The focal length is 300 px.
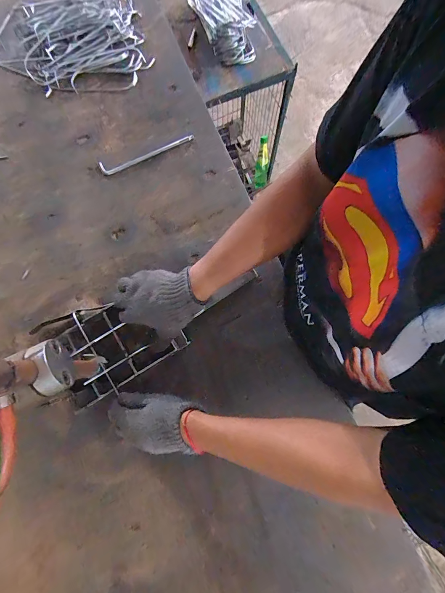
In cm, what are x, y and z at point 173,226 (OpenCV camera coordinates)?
(-10.1, -14.2, 60.7)

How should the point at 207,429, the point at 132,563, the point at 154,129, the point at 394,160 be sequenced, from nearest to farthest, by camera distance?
the point at 394,160, the point at 207,429, the point at 132,563, the point at 154,129

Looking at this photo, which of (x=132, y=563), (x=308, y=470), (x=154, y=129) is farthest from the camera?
(x=154, y=129)

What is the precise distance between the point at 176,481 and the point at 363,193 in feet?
1.736

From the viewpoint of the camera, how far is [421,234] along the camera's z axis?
20.9cm

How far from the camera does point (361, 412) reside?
1.432 ft

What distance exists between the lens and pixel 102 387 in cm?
49.7

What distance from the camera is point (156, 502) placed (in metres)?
0.502

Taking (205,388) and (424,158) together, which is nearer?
(424,158)

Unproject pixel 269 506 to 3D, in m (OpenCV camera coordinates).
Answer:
(0.081, 0.359, 0.508)

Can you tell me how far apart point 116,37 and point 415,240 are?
32.81 inches

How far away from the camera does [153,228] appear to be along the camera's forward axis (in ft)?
2.003

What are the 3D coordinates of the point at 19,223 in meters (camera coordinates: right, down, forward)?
(-0.415, -0.150, 0.609)

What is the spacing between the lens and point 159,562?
0.477 metres

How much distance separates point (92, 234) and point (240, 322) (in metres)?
0.345

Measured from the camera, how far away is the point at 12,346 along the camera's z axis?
0.563 meters

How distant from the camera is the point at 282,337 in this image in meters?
0.545

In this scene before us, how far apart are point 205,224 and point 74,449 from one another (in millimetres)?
473

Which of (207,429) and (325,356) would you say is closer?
(325,356)

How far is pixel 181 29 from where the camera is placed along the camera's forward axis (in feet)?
3.043

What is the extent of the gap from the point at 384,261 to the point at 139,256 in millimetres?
463

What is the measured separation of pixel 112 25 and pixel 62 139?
11.87 inches
